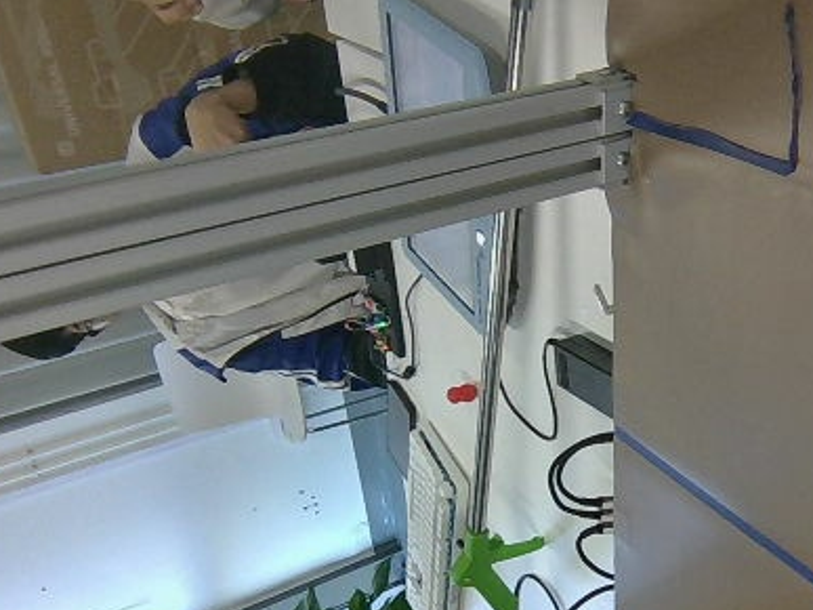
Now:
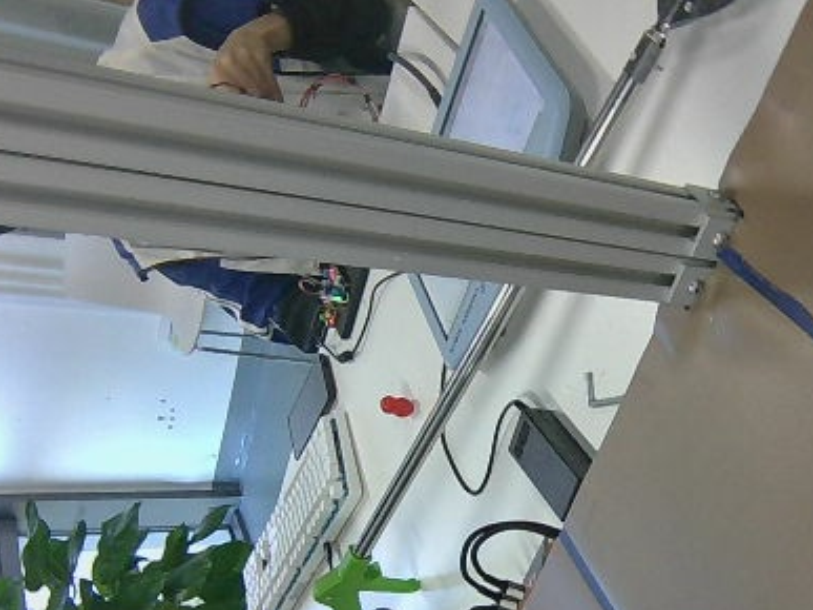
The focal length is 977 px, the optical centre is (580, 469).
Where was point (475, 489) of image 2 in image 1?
[550, 434]
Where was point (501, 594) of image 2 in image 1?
[599, 511]
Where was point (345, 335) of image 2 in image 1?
[401, 354]
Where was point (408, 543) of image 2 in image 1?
[519, 508]
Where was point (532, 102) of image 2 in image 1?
[454, 70]
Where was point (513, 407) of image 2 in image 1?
[548, 346]
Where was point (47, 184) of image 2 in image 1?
[51, 285]
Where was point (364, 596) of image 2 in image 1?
[498, 567]
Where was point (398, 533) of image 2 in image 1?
[505, 501]
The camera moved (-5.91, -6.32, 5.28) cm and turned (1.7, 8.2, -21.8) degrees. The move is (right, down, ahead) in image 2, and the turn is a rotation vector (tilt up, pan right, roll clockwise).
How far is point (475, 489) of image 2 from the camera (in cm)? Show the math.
Same point in image 1: (550, 434)
Lens distortion: small
Without the rotation = (550, 434) rotated by (-1.7, -8.2, 21.8) degrees = (422, 427)
Shift in y = 427 - 489 = -62 px
Pixels from centre = 427 - 469 = -42 px
Depth = (focal length × move down - pixels from centre × move ahead) / shift = (977 × (-6.32) - (-42) × 5.28) / (-62) = (-6174.64 - (-221.76)) / (-62) = -5952.88 / (-62) = 96.0 cm
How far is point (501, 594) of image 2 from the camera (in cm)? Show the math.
Same point in image 1: (599, 511)
Lens distortion: small
Without the rotation = (599, 511) rotated by (-1.7, -8.2, 21.8) degrees = (439, 518)
Shift in y = 518 - 594 = -76 px
Pixels from centre = 518 - 469 = 49 px
Depth = (focal length × move down - pixels from centre × move ahead) / shift = (977 × (-6.32) - 49 × 5.28) / (-76) = (-6174.64 - 258.72) / (-76) = -6433.36 / (-76) = 84.6 cm
